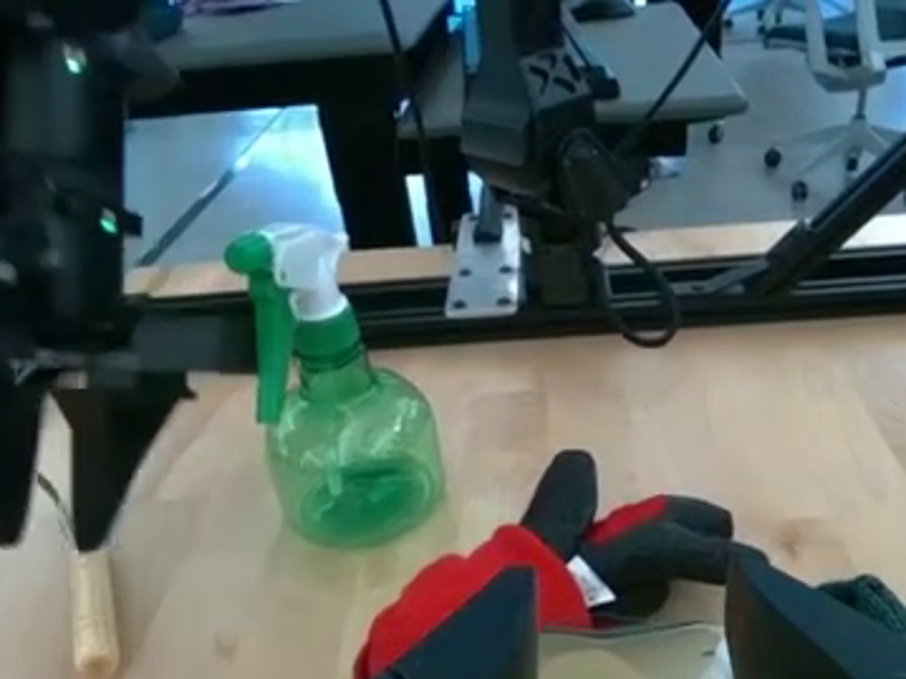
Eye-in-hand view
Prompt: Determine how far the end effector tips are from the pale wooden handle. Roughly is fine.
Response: 13 inches in a straight line.

